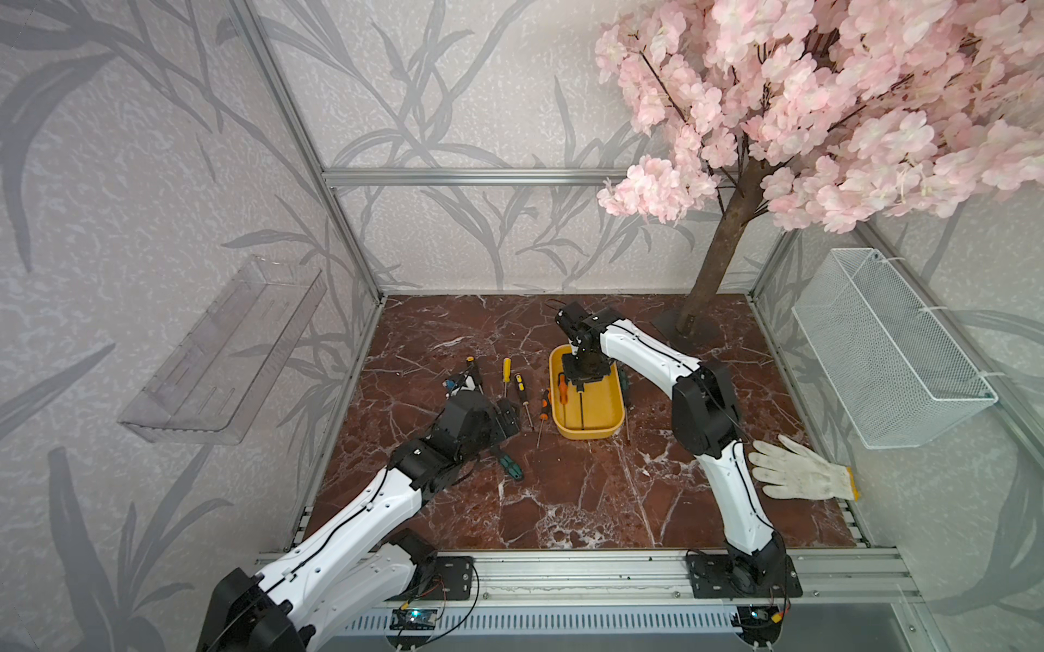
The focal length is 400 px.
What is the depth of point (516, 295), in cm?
123.0
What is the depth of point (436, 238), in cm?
112.0
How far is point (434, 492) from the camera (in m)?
0.570
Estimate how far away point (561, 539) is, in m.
0.797
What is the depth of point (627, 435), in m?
0.927
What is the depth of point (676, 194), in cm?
60.7
